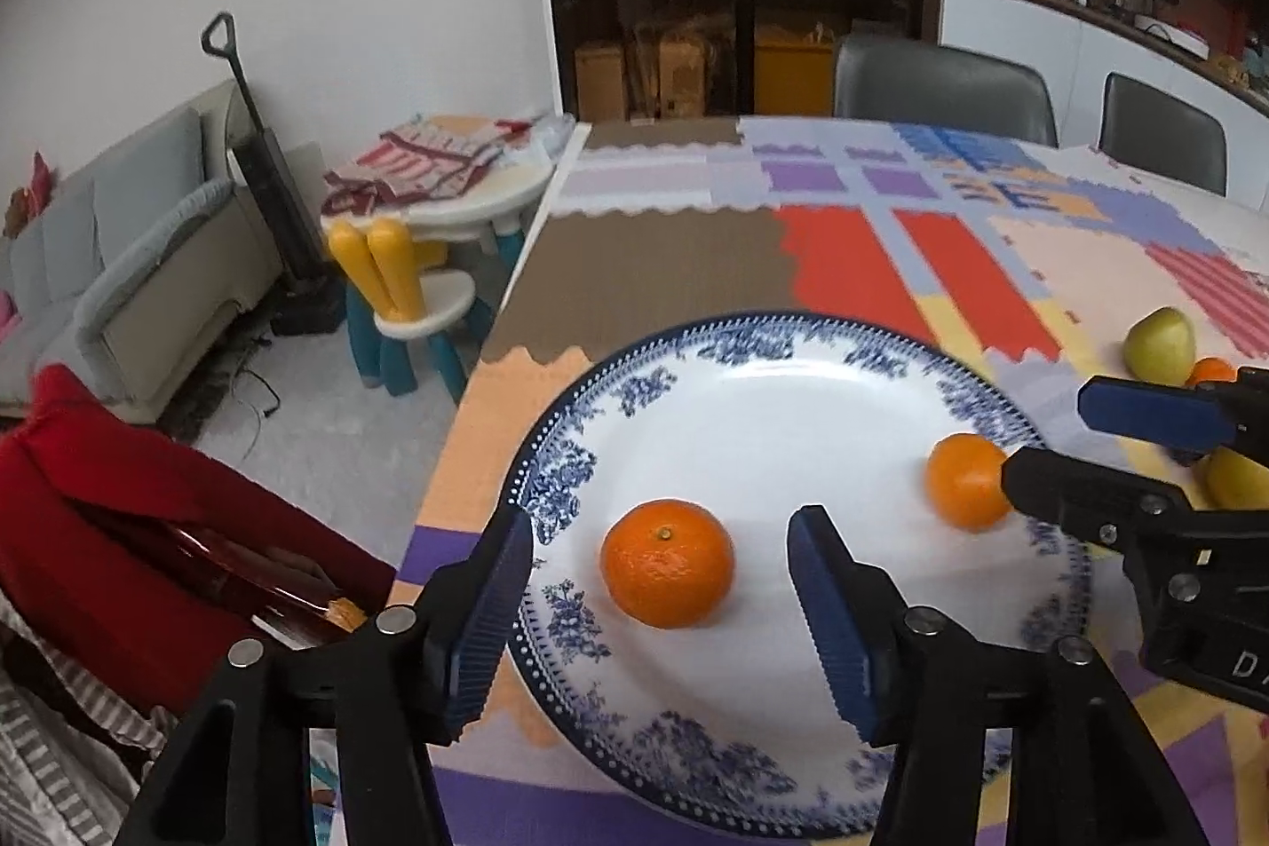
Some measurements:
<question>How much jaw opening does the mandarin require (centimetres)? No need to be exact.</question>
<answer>4 cm.</answer>
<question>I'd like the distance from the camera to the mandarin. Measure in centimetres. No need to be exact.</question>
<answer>15 cm.</answer>
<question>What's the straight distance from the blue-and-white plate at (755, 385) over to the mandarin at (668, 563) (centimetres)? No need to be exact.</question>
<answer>11 cm.</answer>
